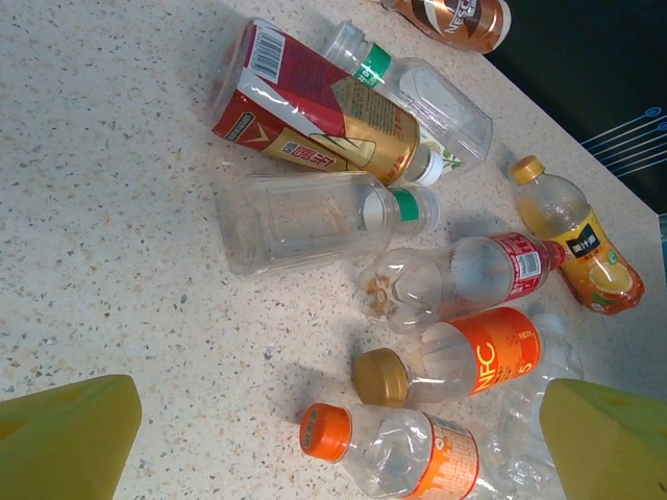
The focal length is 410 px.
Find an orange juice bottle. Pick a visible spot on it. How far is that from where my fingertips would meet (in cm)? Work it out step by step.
Where the fingertips would meet: at (338, 398), depth ≈ 9.3 cm
Orange juice bottle: at (554, 208), depth ≈ 42.6 cm
Ahead = object depth - fingertip depth = 42.6 - 9.3 = 33.3 cm
Right of the fingertips ≈ 23.3 cm
Down from the fingertips ≈ -7.7 cm
Straight-line distance = sqrt(ahead^2 + right^2 + down^2) = sqrt(33.3^2 + 23.3^2 + (-7.7)^2) = 41.4 cm
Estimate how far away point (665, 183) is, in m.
0.66
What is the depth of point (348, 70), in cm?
31.6
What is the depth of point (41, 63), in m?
0.23
